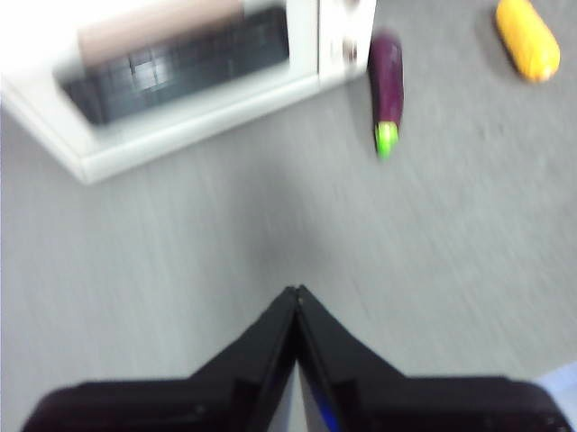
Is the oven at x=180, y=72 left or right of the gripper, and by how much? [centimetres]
left 11.5
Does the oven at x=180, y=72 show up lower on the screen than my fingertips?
nope
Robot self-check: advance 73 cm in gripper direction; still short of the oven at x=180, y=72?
nope
